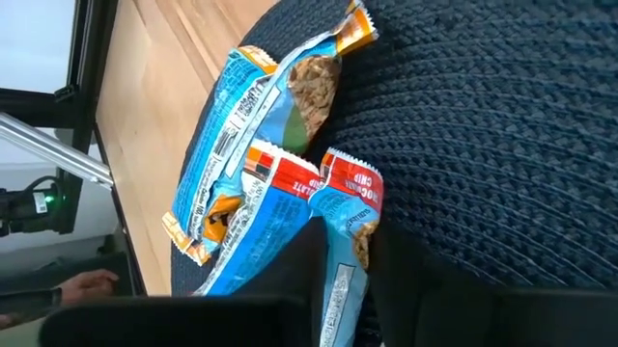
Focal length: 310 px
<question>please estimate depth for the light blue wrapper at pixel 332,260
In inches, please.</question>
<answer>The depth is 3.7 inches.</answer>
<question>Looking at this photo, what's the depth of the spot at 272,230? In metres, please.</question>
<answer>0.110 metres, roughly.</answer>
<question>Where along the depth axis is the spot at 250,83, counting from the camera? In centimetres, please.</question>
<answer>I'd estimate 12.6 centimetres.</answer>
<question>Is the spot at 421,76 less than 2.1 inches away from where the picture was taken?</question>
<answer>No.</answer>
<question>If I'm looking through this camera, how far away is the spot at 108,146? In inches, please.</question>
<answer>It's 14.4 inches away.</answer>
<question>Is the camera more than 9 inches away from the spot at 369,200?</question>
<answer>No.</answer>
